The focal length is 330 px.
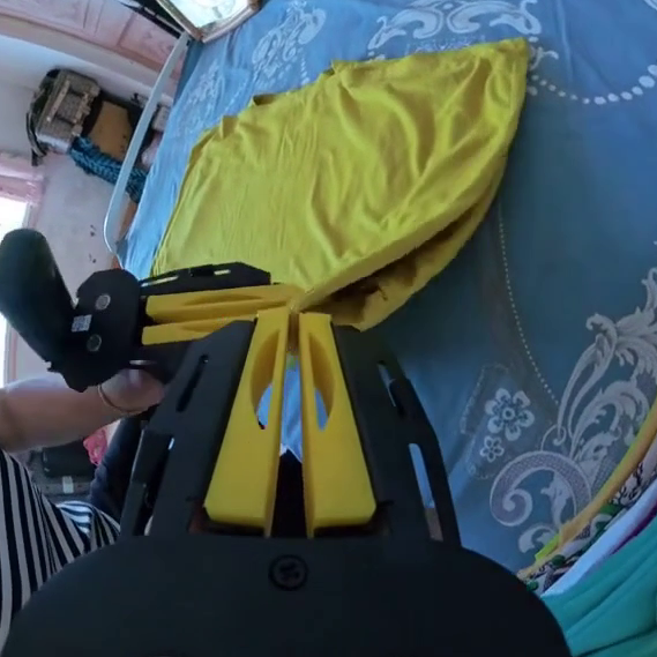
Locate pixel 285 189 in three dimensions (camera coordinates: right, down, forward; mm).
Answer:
(-75, -255, 562)

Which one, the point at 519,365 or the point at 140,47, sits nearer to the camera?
the point at 519,365

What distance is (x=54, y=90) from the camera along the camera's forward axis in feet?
5.29

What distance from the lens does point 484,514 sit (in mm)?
290

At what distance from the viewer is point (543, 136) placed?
0.29 meters

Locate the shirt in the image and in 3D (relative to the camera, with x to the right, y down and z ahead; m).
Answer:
[344,163], at (0.029, -0.256, 0.470)

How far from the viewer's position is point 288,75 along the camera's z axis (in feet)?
2.05

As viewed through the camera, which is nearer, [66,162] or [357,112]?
[357,112]

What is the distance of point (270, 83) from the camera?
667mm

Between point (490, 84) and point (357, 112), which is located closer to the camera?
point (490, 84)

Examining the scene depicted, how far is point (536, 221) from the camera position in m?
0.30

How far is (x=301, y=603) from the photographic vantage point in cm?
4.2

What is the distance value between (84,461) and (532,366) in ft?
16.68

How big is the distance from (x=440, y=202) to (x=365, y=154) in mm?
162

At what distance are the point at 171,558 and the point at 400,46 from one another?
667mm

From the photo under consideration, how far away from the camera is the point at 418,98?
0.38 metres

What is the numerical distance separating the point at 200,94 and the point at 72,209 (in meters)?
3.10

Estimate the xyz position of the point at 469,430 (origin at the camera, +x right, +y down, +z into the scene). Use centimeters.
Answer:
(15.1, 10.6, 32.1)
